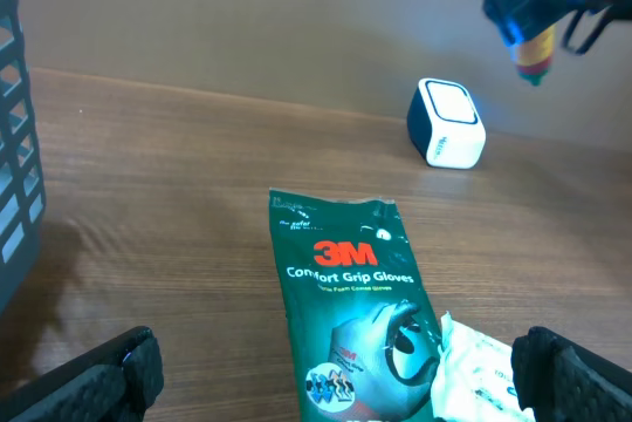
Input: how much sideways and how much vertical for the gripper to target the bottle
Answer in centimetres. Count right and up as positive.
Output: [20.6, 4.8]
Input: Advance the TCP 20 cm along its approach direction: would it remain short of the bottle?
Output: yes
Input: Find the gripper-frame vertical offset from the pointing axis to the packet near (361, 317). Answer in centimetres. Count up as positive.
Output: -12.5
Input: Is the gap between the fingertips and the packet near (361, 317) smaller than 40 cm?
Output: yes
